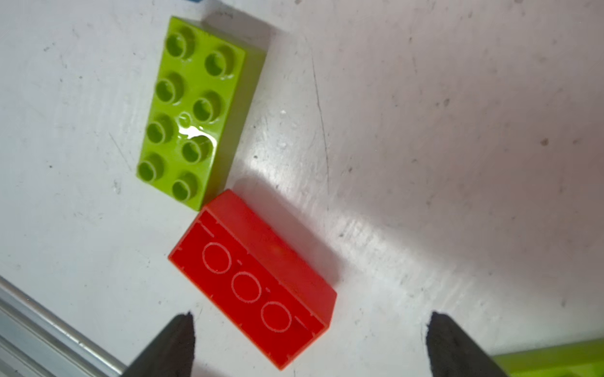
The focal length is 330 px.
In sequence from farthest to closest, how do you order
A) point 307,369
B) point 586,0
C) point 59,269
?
point 59,269 → point 307,369 → point 586,0

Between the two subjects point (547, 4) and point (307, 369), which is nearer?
point (547, 4)

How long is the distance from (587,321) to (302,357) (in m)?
0.116

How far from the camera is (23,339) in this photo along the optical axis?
0.226m

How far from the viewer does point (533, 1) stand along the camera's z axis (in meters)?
0.095

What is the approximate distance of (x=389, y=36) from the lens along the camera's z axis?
11.0 centimetres

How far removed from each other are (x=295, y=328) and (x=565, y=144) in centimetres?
11.5

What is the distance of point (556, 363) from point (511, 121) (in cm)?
8.5

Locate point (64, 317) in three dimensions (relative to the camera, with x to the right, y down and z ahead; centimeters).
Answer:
(-14.3, 7.2, 20.9)

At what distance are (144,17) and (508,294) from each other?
0.594 feet

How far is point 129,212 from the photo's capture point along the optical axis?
6.66 inches

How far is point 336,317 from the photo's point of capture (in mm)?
153

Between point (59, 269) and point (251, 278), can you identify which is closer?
point (251, 278)

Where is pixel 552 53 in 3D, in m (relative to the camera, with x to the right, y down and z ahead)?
(0.080, -0.041, 0.099)

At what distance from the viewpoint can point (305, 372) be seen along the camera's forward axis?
0.552 ft

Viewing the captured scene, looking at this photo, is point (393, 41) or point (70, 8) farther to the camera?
point (70, 8)

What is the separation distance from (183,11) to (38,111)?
0.099 m

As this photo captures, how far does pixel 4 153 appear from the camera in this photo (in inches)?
7.14

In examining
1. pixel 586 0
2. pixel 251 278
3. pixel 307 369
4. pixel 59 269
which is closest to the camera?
pixel 586 0

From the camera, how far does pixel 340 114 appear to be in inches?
4.86

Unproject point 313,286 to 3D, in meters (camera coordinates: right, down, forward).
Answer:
(0.005, 0.036, 0.136)

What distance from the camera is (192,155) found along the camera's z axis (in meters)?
0.124

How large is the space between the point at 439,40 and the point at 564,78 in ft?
0.132
